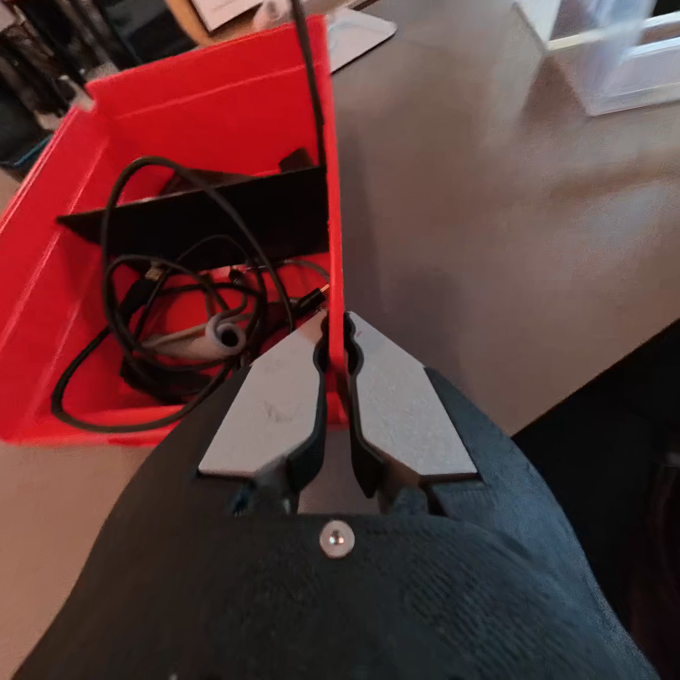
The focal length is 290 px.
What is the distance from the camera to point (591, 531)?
252 mm

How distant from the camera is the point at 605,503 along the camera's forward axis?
0.837 ft

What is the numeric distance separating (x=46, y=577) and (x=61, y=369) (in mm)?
132

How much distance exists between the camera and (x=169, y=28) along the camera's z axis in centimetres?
129.7

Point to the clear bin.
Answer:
(607, 55)

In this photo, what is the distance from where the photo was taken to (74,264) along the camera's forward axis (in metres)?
0.209

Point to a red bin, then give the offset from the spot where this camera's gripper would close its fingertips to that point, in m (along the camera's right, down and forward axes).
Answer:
[220, 121], offset (-0.110, -0.187, 0.112)

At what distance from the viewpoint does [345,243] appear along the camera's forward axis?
255mm

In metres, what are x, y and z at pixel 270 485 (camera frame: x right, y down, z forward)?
(-0.016, 0.033, 0.065)

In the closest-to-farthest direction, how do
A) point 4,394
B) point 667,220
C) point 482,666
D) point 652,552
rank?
1. point 482,666
2. point 4,394
3. point 667,220
4. point 652,552

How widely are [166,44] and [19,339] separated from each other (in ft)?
6.190

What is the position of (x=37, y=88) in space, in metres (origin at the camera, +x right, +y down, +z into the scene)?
(-1.847, -1.535, 1.743)

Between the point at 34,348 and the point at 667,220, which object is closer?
the point at 34,348

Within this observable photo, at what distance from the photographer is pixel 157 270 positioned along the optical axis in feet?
0.782

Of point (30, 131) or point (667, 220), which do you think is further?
point (30, 131)

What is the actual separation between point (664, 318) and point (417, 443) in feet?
0.719

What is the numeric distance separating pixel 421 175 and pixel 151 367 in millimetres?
288

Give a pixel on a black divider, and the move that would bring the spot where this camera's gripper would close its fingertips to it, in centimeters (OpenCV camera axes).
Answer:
(220, 220), offset (-8.7, -7.2, 5.7)

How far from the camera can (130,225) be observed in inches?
8.21

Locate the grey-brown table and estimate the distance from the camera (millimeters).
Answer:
[497, 239], 227 millimeters

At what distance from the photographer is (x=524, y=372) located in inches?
7.19
